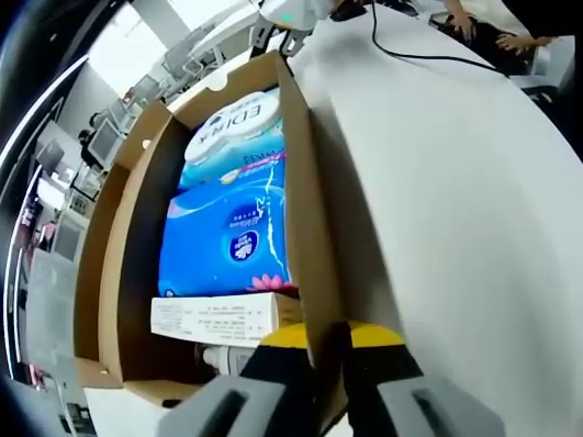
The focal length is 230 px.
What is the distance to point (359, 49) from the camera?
300 millimetres

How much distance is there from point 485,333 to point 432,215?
0.323 ft

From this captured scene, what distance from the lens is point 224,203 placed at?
0.163m

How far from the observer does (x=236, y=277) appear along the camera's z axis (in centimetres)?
13.5

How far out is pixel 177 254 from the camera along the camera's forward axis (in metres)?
0.170

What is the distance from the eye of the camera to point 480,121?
0.518 feet

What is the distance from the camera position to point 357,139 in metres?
0.214

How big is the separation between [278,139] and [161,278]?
15.1 cm

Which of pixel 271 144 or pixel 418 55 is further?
pixel 418 55

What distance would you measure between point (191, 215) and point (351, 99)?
21.8 centimetres

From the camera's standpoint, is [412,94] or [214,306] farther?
[412,94]

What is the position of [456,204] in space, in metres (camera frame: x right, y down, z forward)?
(0.125, -0.011, 0.145)

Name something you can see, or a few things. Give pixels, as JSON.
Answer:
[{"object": "shoe box", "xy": [122, 273]}]

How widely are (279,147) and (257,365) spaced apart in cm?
15.4

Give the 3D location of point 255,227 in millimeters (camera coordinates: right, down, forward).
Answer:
(-22, 6, 141)

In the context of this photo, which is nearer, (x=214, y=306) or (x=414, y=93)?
(x=214, y=306)

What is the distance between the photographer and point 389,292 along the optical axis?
0.475 ft

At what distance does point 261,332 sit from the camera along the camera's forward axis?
103 millimetres
